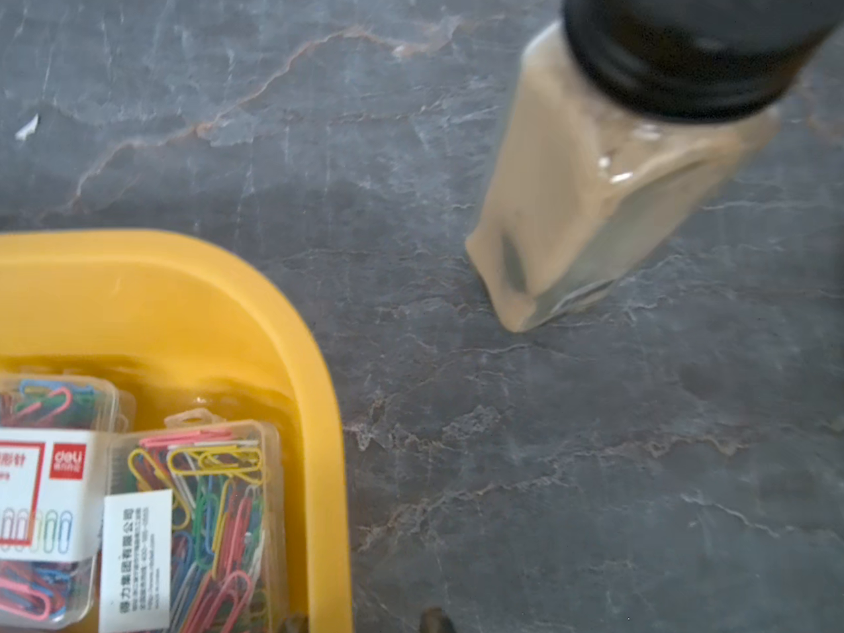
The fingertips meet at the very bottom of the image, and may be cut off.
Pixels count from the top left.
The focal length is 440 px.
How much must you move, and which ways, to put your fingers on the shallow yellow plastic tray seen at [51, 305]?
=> left by 8.6 cm, up by 5.1 cm, forward by 5.2 cm
